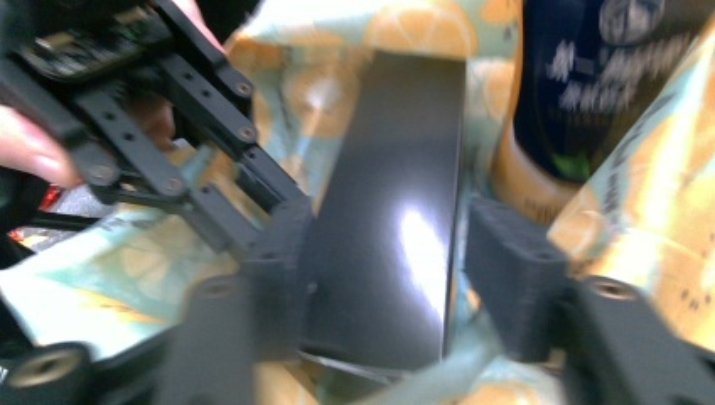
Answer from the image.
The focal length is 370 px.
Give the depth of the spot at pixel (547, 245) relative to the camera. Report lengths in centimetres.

7.0 centimetres

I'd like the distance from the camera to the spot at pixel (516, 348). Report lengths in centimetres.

6.9 centimetres

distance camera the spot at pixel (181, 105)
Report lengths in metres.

0.158 metres

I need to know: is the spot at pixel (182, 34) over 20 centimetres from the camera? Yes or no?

No

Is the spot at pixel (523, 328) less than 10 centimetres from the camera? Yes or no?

Yes

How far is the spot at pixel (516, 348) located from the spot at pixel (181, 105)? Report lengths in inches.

6.1 inches

